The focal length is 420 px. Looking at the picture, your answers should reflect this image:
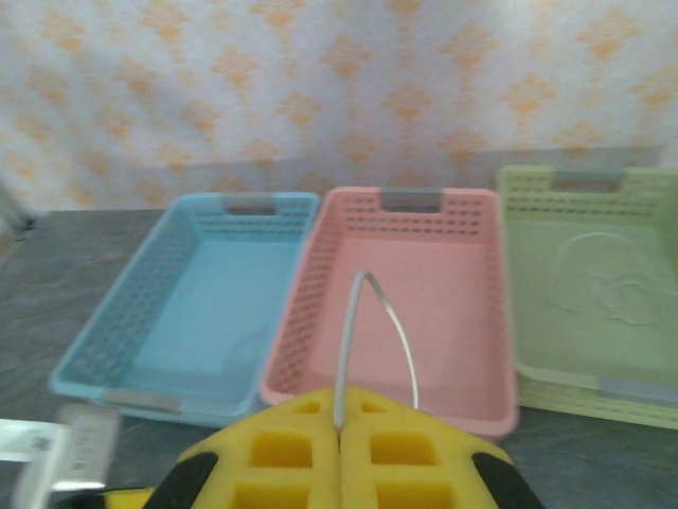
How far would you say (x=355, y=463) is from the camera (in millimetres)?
61

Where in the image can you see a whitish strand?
(350, 318)

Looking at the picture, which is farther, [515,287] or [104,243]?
[104,243]

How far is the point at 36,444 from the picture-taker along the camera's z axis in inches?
8.42

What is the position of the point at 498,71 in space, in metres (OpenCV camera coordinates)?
(0.180, -0.209, 0.478)

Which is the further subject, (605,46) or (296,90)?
(296,90)

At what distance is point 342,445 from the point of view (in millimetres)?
66

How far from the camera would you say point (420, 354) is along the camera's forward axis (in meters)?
0.445

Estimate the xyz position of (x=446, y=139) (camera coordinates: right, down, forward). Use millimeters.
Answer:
(137, -148, 549)

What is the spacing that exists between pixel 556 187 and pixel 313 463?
0.550 meters

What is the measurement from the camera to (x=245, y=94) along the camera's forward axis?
1.788ft

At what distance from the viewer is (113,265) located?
0.622 metres

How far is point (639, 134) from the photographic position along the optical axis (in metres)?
0.506

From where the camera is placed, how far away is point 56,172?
68.9cm

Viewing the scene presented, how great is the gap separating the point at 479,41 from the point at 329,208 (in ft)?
0.840

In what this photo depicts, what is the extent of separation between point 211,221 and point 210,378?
0.232m

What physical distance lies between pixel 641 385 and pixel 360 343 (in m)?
0.258

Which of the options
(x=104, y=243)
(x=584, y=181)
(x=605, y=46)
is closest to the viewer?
(x=605, y=46)
